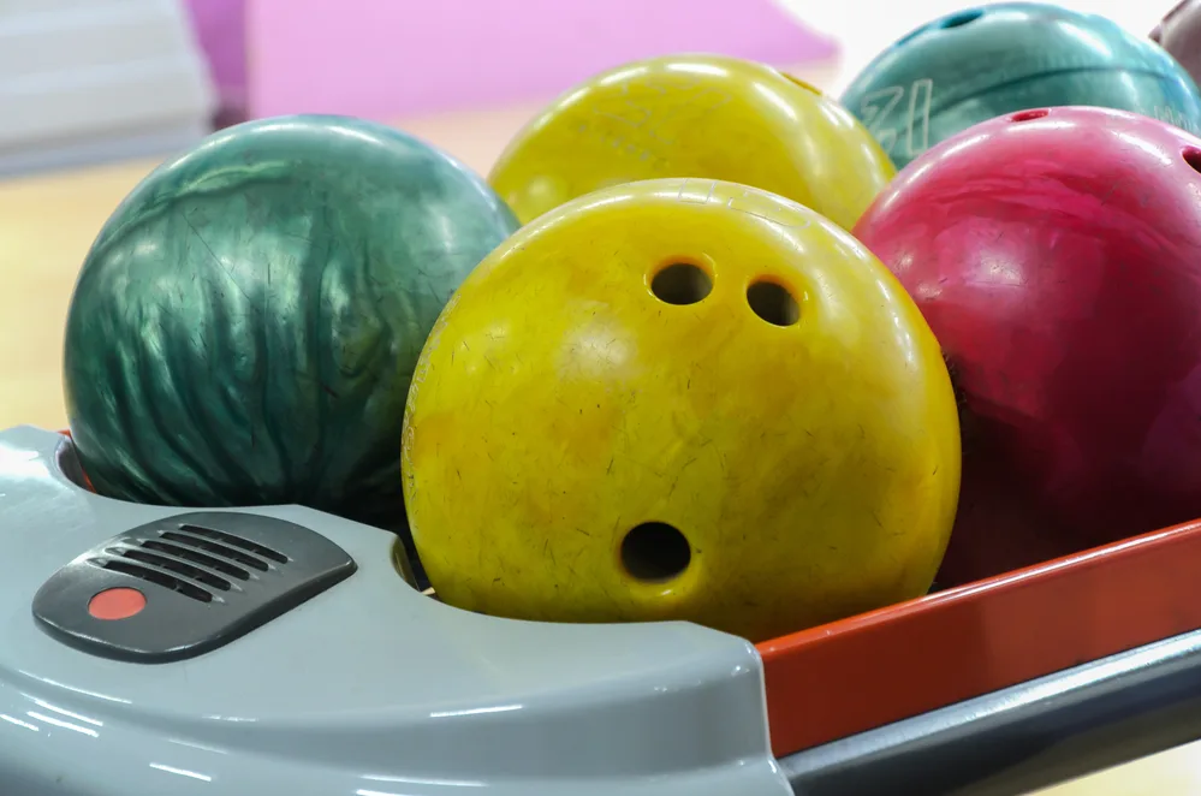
Question: Tell me the distance from the viewpoint to the bowling ball @ 682,420. Give it in inches. Leave out the unit.
Answer: 31.7

Question: Tell me the distance from the viewpoint to the black vent grille @ 189,583. Give it in inches. Leave out the unit.
Answer: 33.4

Question: Tell me the distance from the viewpoint to the teal bowling ball @ 269,314. Give it in inches. Leave out the unit.
Answer: 36.8

